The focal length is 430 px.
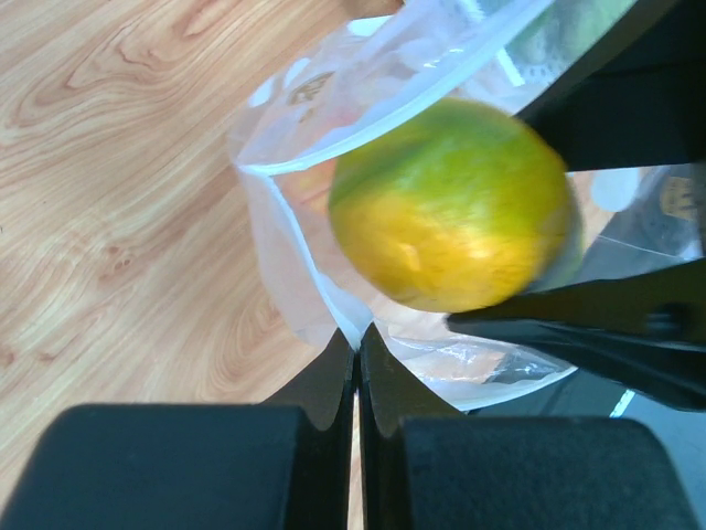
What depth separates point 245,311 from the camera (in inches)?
12.14

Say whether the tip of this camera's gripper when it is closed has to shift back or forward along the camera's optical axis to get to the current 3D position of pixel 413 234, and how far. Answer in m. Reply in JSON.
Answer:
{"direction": "back", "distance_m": 0.041}

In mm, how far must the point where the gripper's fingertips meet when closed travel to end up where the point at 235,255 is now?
183

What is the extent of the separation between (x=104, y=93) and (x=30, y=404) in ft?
0.672

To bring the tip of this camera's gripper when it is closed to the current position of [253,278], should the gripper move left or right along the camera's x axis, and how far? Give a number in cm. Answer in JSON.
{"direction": "left", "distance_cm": 7.6}

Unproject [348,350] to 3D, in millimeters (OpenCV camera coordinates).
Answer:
(-3, 21, 110)

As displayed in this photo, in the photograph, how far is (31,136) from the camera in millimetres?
269

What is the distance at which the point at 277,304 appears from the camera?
1.034 feet

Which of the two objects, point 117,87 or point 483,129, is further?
point 117,87

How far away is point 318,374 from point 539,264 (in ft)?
0.226

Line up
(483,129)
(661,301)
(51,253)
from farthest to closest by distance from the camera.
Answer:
(51,253) → (483,129) → (661,301)

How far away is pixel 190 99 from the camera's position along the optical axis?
0.981ft

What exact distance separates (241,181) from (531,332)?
0.786ft

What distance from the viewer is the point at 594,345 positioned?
0.109 metres

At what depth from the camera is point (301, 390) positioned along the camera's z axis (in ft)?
0.277

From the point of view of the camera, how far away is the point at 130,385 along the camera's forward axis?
28.4 cm

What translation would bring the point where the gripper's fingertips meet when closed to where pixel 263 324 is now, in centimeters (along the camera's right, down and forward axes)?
(-6.9, 2.0, 16.3)

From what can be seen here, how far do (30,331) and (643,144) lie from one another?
337 millimetres

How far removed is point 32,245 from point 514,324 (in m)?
0.291

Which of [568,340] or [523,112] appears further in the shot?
[523,112]

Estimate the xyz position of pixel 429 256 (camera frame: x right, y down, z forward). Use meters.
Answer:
(0.018, -0.003, 0.110)

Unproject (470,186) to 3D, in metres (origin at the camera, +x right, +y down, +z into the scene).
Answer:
(0.027, -0.020, 0.106)

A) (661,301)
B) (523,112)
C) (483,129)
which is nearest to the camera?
(661,301)

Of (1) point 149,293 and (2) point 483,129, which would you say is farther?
(1) point 149,293

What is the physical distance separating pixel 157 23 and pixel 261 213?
0.149 metres

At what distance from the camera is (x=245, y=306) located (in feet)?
1.012

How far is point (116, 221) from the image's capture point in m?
0.283
